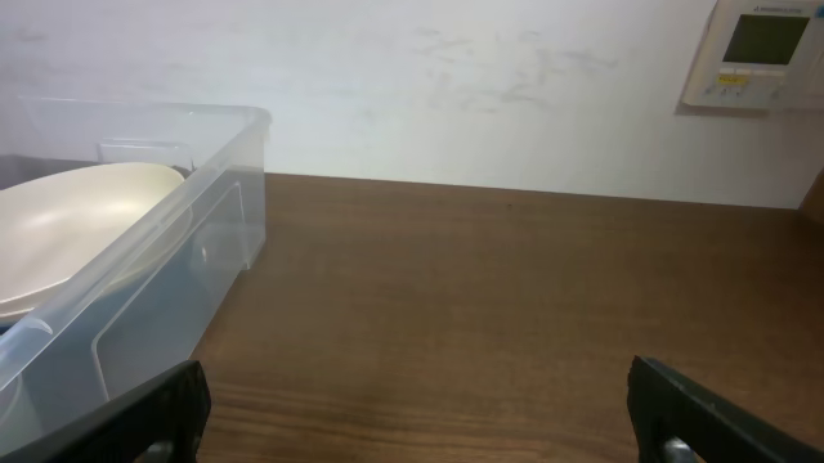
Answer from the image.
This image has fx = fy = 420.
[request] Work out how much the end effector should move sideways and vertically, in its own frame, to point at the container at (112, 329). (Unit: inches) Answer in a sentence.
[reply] The in-plane displacement from the gripper axis to the container at (112, 329) amounts to 5.8 in to the left and 2.4 in down.
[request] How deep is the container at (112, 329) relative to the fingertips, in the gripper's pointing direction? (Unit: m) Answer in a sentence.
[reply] The forward offset of the container at (112, 329) from the gripper's fingertips along the approach axis is 0.095 m.
